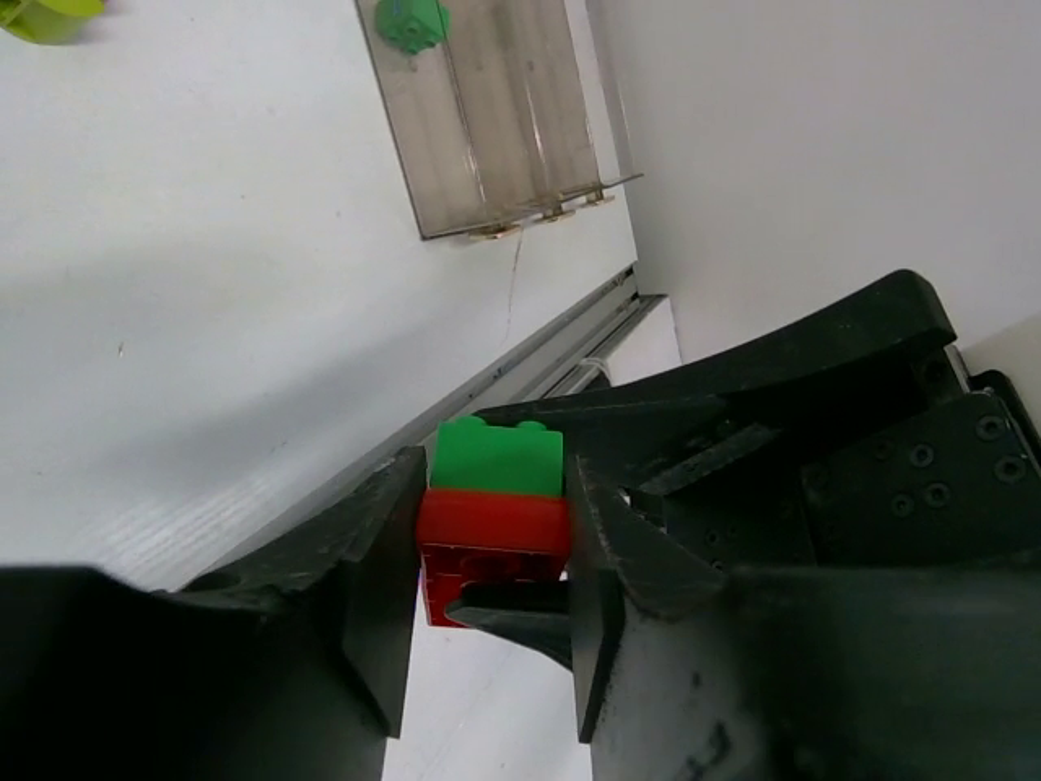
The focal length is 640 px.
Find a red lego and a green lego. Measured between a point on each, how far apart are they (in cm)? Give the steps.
Red lego: pixel (475, 536), depth ≈ 13.0 cm
Green lego: pixel (413, 25), depth ≈ 38.2 cm
Difference in the image plane ≈ 25.8 cm
Depth difference = 38.2 − 13.0 = 25.2 cm
Straight-line distance = √(difference in the image plane² + depth difference²) = √(25.8² + 25.2²) = 36.1 cm
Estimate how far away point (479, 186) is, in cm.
47.9
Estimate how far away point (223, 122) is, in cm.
31.3
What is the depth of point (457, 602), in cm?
14.7
